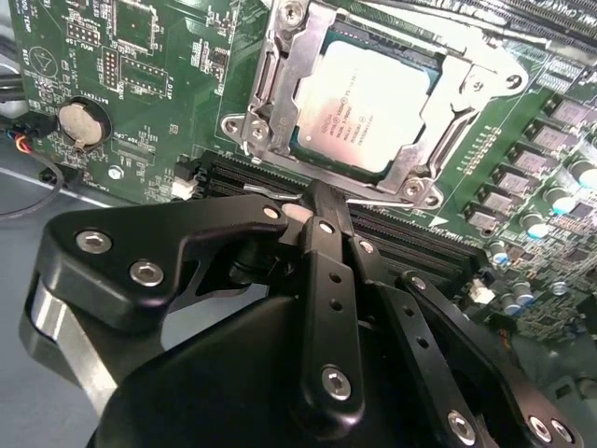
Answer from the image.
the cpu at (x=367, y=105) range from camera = 13.8 centimeters
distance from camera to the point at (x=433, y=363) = 7.9 centimeters
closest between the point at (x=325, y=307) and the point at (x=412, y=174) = the point at (x=325, y=307)
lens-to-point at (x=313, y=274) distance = 8.9 centimeters
